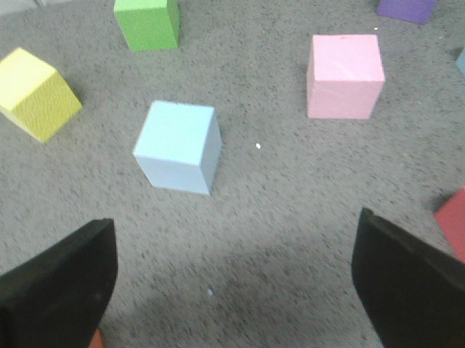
Prompt: Check whether the width of the blue block seen at <178, 146> is under 5 cm.
Response: nope

Prompt: Which is the more faraway one, the blue block seen at <178, 146> or the purple cube?
Response: the purple cube

Prompt: I want to know how far the blue block seen at <178, 146> is from the purple cube seen at <415, 11>.
Response: 33.3 cm

